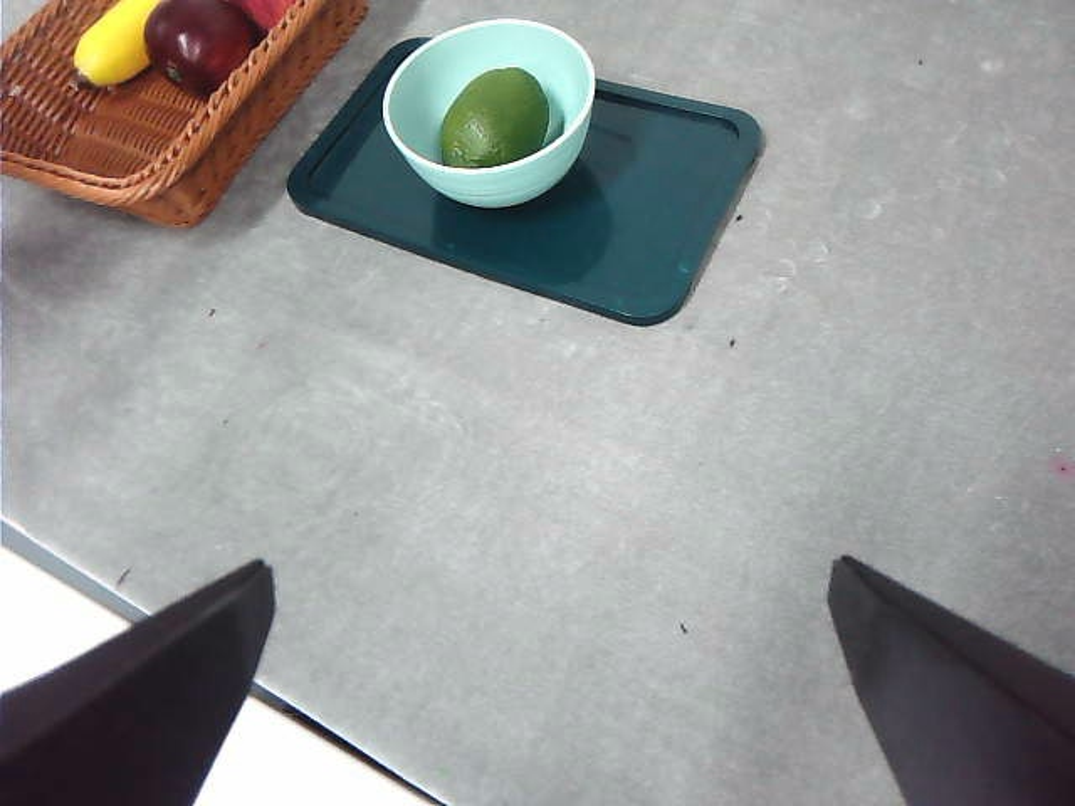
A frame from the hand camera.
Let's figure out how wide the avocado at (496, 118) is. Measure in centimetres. 5.8 centimetres.
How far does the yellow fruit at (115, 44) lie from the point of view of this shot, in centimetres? 50.8 centimetres.
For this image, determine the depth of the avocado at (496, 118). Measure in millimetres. 409 millimetres.
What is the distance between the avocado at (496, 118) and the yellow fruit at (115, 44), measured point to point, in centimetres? 29.3 centimetres.
